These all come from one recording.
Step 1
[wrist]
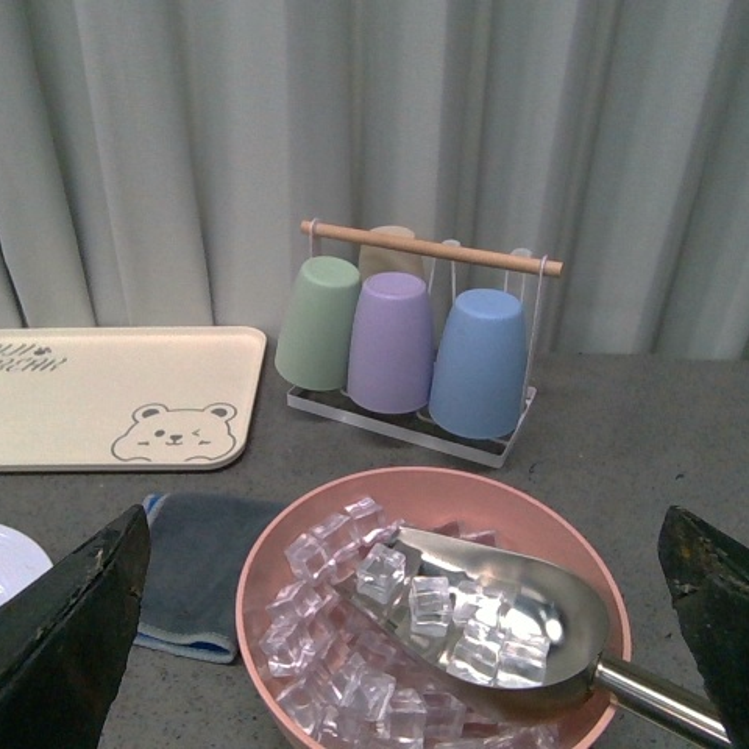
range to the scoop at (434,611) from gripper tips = 25.6 cm.
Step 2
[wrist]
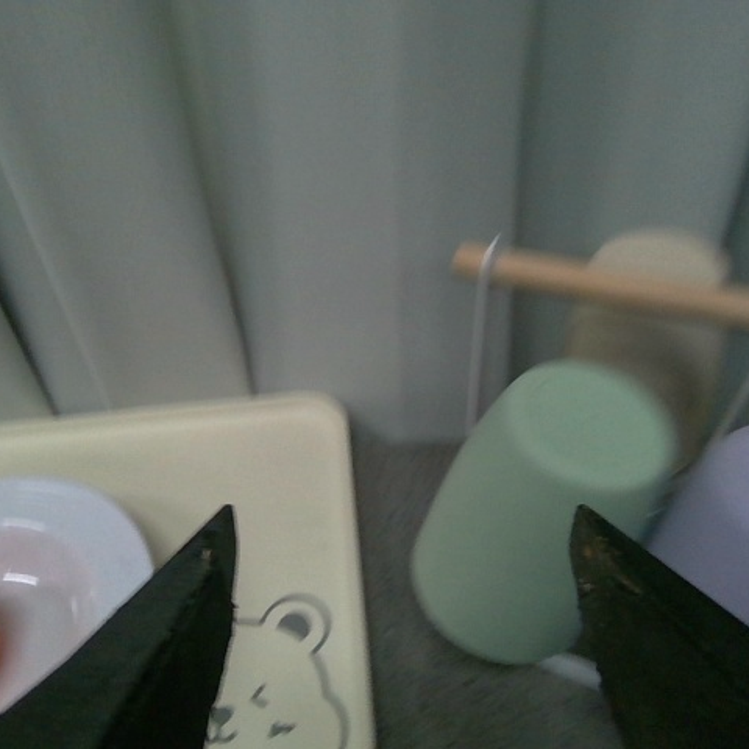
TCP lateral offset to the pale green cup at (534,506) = 5.0 cm right.
